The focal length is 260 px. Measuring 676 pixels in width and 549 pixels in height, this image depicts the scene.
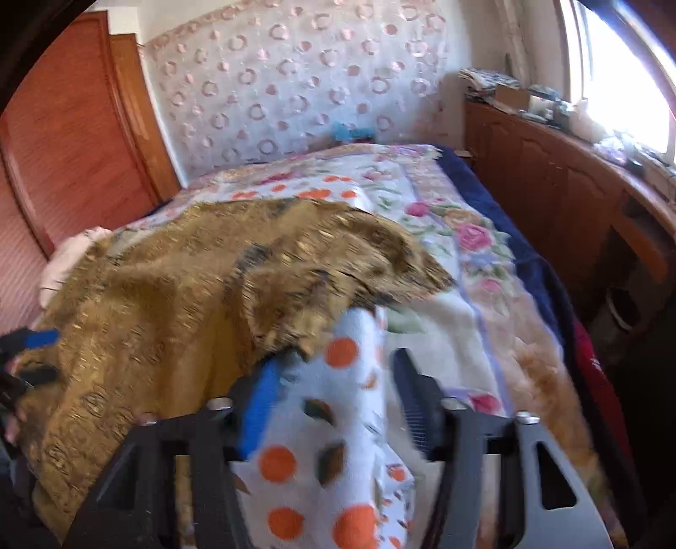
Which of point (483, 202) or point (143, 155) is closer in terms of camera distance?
point (483, 202)

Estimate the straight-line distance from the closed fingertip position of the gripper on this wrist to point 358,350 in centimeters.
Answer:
2.8

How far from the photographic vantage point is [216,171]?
6.318ft

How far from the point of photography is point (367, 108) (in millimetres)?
1578

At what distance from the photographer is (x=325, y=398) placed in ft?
0.447

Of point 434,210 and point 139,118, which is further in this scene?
point 139,118

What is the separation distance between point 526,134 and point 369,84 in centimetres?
112.0

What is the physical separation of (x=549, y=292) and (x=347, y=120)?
1.814m

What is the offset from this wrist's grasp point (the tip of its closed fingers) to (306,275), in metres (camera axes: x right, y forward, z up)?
(-0.021, 0.050, 0.046)

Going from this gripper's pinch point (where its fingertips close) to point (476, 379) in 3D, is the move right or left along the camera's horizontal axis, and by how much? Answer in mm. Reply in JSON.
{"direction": "right", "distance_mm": 189}

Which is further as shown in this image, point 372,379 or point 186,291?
point 186,291

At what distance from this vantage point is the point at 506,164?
3.958 ft

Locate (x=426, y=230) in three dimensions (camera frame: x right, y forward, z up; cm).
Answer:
(20.9, 57.2, 13.4)

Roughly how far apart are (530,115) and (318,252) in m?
1.474

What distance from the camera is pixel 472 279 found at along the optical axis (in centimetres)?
43.2

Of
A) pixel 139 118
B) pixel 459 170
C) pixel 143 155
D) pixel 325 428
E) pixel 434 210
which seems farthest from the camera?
pixel 139 118

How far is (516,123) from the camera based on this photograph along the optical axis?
97.1cm

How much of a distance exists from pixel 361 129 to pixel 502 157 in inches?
39.30

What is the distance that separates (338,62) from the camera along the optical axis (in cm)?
133.5

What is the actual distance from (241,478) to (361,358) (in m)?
0.099

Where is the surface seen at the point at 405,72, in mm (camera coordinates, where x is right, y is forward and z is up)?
(493, 1338, 1523)

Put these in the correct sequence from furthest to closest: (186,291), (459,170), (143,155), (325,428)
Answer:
1. (143,155)
2. (459,170)
3. (186,291)
4. (325,428)

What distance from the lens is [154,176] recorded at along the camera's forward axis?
1.118 m

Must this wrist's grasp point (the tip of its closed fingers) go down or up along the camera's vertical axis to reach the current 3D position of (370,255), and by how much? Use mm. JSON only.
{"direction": "up", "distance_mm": 63}

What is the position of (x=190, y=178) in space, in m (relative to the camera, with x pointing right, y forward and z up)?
(-1.285, 1.948, 0.989)

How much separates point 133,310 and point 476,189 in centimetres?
91.9

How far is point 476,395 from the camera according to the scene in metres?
0.290
